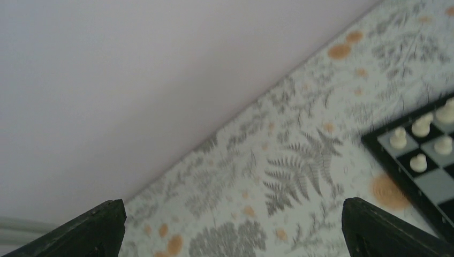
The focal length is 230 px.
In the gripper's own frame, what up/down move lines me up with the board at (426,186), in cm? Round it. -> 10 down
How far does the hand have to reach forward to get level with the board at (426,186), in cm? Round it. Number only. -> 14
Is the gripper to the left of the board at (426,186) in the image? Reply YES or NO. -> YES.
